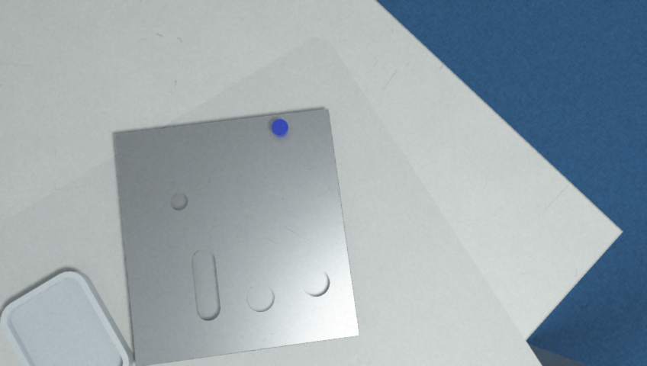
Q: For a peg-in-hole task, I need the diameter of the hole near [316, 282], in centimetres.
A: 2 centimetres
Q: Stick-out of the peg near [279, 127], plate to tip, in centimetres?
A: 1 centimetre
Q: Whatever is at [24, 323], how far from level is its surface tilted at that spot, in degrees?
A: 0°
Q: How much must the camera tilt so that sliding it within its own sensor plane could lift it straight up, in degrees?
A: 82°
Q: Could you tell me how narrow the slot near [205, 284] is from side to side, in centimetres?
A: 2 centimetres
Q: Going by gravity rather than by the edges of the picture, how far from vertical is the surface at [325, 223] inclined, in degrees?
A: 90°
